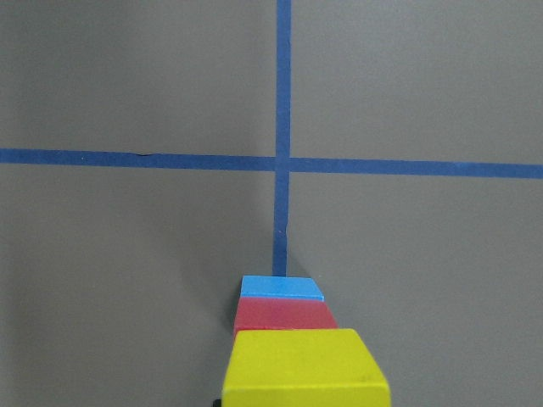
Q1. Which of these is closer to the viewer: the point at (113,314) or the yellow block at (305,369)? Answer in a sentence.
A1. Weighing the point at (113,314) against the yellow block at (305,369) for camera distance, the nearer is the yellow block at (305,369).

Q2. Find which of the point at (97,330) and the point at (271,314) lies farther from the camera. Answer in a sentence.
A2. Between the point at (97,330) and the point at (271,314), the greater distance from the camera belongs to the point at (97,330).

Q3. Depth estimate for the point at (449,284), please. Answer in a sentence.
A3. From the viewpoint of this photo, the point at (449,284) is 282 mm away.

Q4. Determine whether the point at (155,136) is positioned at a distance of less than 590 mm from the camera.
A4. yes

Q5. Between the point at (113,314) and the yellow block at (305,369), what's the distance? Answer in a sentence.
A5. A straight line from the point at (113,314) to the yellow block at (305,369) would be 192 mm long.

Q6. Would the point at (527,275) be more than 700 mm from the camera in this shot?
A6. no

